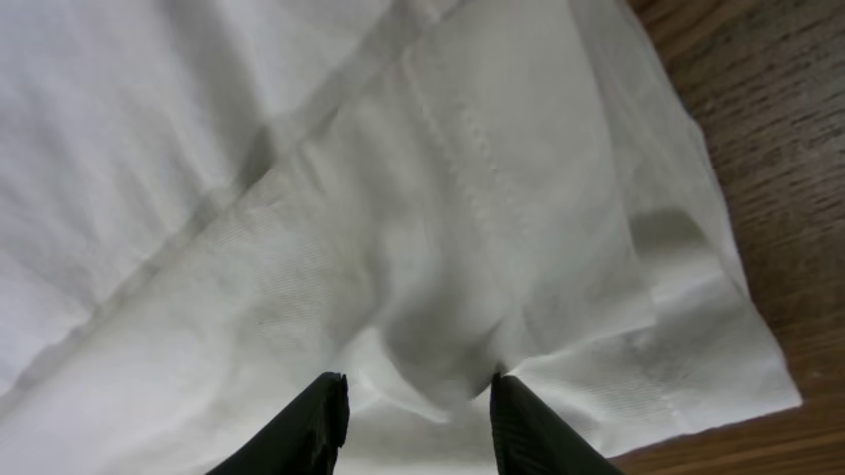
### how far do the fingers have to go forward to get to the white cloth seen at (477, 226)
Approximately 1.8 centimeters

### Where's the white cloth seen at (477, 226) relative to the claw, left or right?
Right

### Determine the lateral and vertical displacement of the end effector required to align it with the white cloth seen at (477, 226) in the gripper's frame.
Right: 1.3 centimeters / up: 3.3 centimeters

